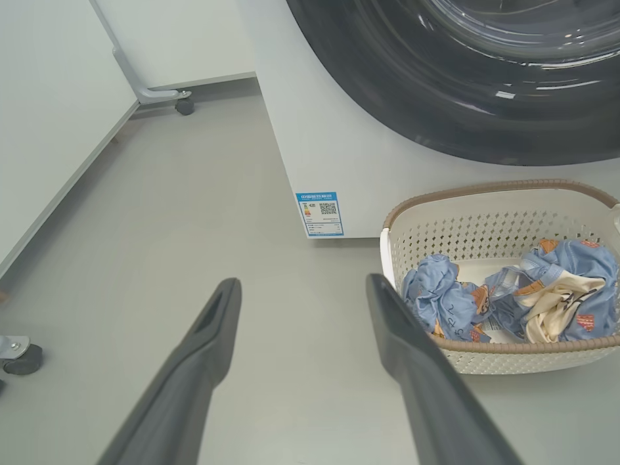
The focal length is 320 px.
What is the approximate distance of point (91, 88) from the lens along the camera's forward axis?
853 millimetres

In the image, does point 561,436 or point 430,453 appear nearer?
point 430,453

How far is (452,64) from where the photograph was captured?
31.7cm

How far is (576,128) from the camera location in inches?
13.15

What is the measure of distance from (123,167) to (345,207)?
0.753m

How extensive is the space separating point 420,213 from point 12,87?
862 millimetres

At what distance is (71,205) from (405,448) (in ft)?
3.130

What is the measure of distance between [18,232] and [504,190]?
35.72 inches

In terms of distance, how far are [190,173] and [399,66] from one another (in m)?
0.665

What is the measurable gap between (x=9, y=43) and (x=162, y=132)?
43.8cm

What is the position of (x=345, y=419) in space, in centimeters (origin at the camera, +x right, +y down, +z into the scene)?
(4.5, 23.8, 42.1)

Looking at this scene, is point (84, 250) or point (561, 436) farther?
point (84, 250)

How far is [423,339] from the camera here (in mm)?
81

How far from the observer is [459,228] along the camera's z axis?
487 mm

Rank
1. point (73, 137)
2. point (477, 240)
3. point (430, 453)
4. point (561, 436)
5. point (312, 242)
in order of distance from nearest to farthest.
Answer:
point (430, 453) → point (561, 436) → point (477, 240) → point (312, 242) → point (73, 137)

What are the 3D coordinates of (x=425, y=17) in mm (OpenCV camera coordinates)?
(112, -208, 310)

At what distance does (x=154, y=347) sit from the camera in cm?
53.5

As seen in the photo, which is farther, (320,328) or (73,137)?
(73,137)

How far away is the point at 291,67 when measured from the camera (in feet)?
1.170

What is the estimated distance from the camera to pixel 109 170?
93.4 cm

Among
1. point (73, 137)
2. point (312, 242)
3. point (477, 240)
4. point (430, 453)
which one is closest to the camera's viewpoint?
point (430, 453)

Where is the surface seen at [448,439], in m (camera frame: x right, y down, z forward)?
(0.026, 0.039, 0.062)

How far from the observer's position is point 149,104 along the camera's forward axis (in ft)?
3.683
